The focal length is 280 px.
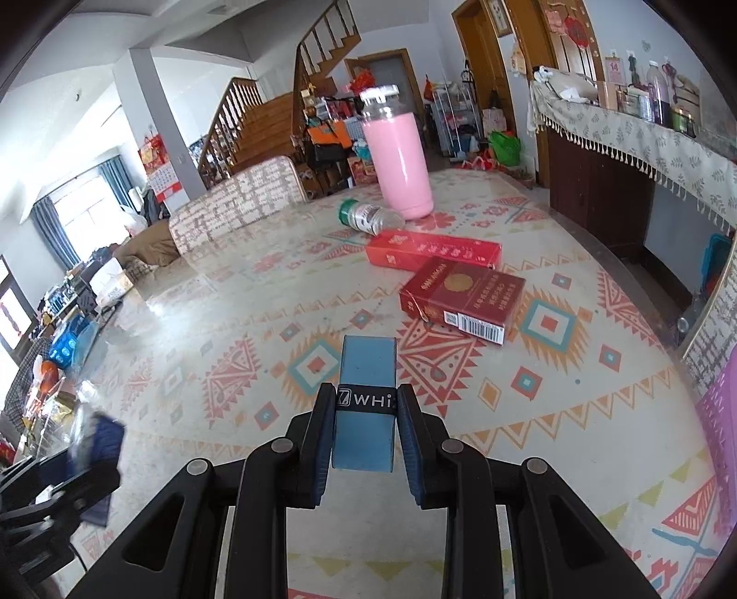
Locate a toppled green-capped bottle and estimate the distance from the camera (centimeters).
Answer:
(369, 217), 32.8 centimeters

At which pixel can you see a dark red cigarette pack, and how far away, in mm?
(461, 294), 198 mm

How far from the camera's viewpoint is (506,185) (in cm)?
38.6

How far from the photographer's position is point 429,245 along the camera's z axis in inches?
10.18

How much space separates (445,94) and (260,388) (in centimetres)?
397.2

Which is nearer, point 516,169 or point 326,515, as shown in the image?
point 326,515

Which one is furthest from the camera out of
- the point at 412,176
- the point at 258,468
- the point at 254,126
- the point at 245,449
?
the point at 254,126

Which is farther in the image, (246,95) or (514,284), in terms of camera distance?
(246,95)

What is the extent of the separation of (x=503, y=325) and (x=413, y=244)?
13.4 centimetres

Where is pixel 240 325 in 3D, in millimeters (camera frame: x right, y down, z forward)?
(-140, 8, 301)

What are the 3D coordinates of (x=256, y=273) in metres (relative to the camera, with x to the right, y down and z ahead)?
(-0.154, -0.064, 0.386)

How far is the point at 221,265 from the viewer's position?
47.0cm

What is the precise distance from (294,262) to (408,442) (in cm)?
32.8

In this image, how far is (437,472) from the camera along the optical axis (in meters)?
0.069

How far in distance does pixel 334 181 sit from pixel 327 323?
2.698 metres

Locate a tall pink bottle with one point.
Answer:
[399, 156]

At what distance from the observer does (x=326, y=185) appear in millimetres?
2615

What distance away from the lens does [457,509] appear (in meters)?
0.052

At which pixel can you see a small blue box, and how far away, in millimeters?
[369,364], 124 millimeters

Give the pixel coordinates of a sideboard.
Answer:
(599, 179)

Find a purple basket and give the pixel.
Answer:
[718,432]

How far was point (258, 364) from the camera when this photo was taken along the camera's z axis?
0.244 m

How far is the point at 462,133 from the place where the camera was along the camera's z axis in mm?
2959
